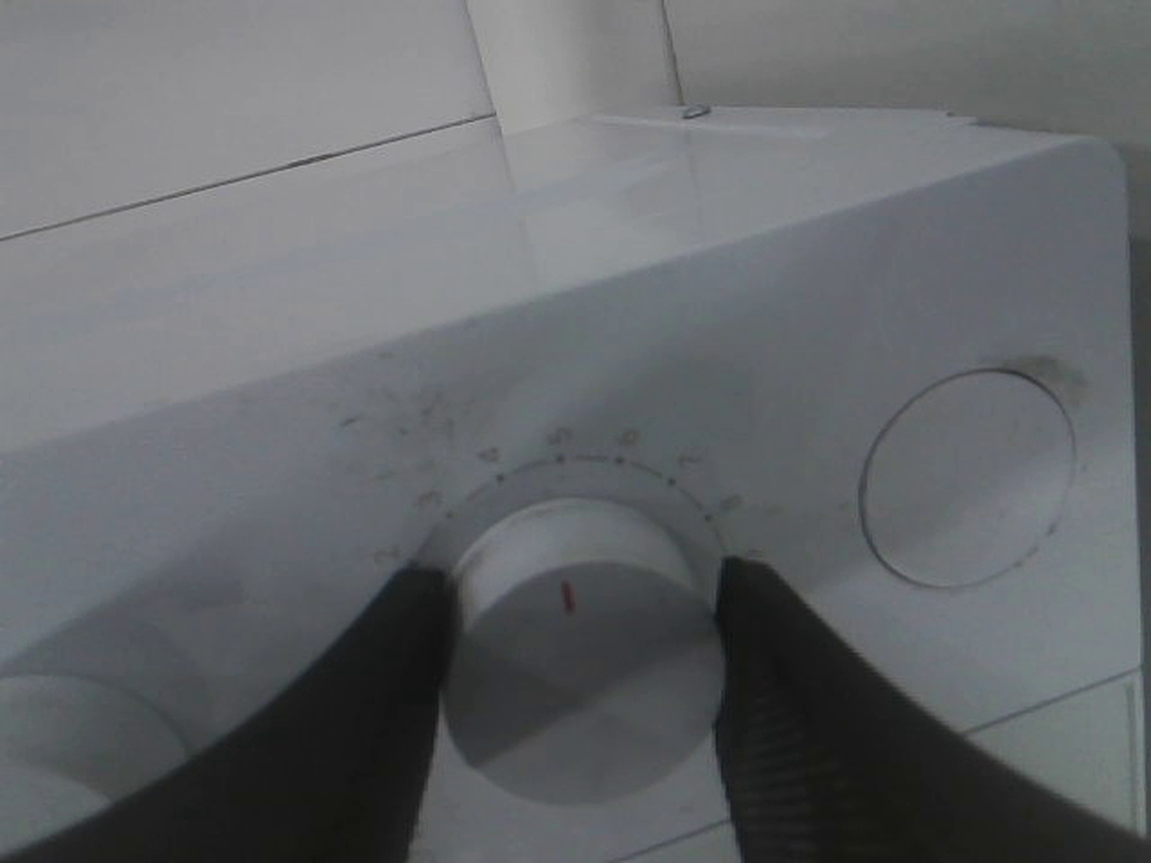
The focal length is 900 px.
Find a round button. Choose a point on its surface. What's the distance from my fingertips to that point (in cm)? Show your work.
Where the fingertips would meet: at (576, 628), depth ~ 12.0 cm
Round button: at (968, 477), depth ~ 13.5 cm
Forward = object depth - fingertip depth = 13.5 - 12.0 = 1.5 cm
Right of the fingertips ~ 5.8 cm
Down from the fingertips ~ -1.9 cm
Straight-line distance = sqrt(forward**2 + right**2 + down**2) = sqrt(1.5**2 + 5.8**2 + (-1.9)**2) = 6.3 cm
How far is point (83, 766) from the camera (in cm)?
10.6
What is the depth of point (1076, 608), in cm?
14.7
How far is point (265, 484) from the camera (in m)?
0.12
